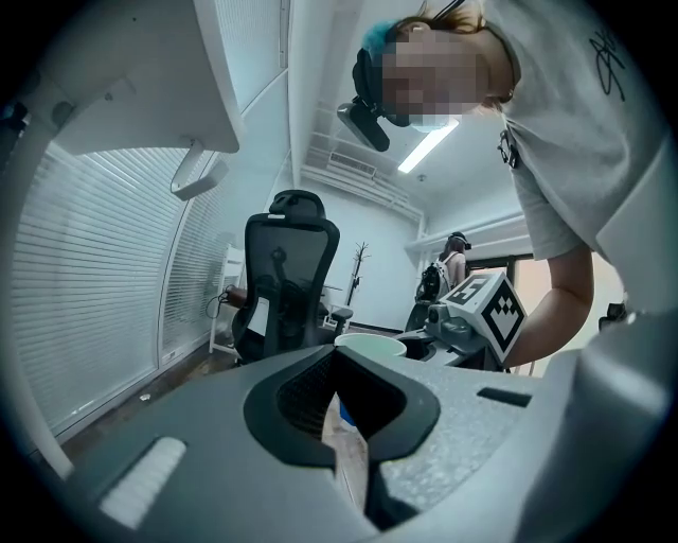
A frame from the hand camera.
the surface at (287,347) range from camera	0.61 meters
d(the surface at (193,246), the surface at (219,241))	0.31 meters
depth to the surface at (386,260)	3.59 meters
est. distance the surface at (386,260) to the surface at (349,160)	2.26 meters
depth of the surface at (219,241)	1.08 meters
the surface at (193,246) or the surface at (274,171) farther away	the surface at (274,171)
the surface at (352,319) observed depth	3.22 meters
